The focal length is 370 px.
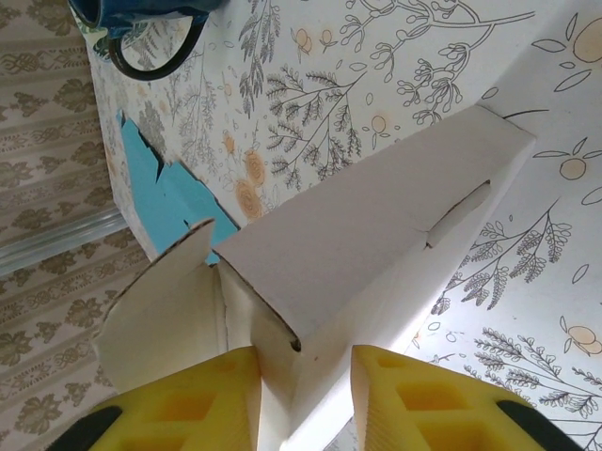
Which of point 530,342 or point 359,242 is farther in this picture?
point 530,342

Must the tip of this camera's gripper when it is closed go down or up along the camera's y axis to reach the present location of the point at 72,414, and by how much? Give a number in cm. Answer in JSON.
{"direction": "down", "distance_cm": 31.9}

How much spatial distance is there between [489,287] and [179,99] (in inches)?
12.75

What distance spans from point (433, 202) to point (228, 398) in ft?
0.230

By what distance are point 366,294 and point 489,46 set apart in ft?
0.381

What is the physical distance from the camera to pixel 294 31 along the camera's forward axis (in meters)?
0.211

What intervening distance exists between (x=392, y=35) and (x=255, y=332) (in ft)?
0.488

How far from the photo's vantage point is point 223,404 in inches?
2.57

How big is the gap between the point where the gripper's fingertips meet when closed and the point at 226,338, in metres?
0.024

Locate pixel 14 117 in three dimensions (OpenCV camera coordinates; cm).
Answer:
(-45.1, -16.8, 56.6)

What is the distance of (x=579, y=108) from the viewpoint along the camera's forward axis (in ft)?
0.410

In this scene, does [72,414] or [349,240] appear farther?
[72,414]

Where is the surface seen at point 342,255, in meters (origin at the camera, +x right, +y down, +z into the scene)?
(0.009, 0.007, 0.082)

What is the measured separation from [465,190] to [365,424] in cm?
6.9

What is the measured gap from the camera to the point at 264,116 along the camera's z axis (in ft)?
0.872

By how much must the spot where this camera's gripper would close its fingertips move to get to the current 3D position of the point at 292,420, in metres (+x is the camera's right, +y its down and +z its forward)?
(-0.004, 0.016, 0.003)

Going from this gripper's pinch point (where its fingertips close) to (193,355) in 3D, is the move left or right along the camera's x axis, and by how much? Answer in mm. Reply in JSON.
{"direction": "left", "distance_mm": 29}

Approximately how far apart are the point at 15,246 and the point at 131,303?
0.910 meters

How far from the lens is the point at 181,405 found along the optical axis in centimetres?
7.2

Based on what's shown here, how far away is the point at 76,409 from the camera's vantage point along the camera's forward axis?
2.248ft

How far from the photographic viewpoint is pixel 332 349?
0.085 m

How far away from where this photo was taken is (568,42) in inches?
4.74

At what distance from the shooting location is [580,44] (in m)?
0.118

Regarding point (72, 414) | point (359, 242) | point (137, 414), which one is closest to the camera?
point (137, 414)

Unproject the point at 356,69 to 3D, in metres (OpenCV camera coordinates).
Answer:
(0.027, -0.080, 0.189)

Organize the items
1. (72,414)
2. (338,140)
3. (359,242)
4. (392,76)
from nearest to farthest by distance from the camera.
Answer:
(359,242) < (392,76) < (338,140) < (72,414)

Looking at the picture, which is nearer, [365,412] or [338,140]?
[365,412]
